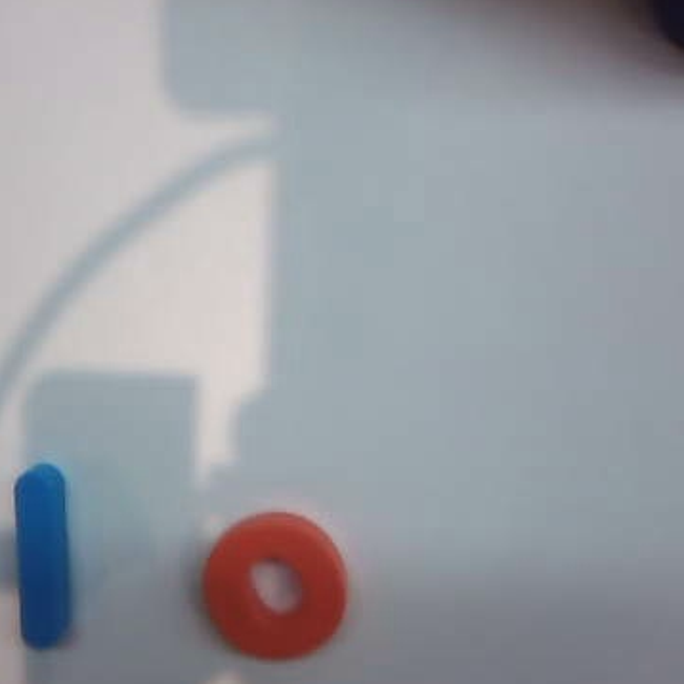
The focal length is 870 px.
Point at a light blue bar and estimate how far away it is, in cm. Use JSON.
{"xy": [42, 555], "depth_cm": 15.2}
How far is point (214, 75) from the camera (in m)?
0.142
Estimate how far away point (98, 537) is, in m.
0.157
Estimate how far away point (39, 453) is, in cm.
15.5
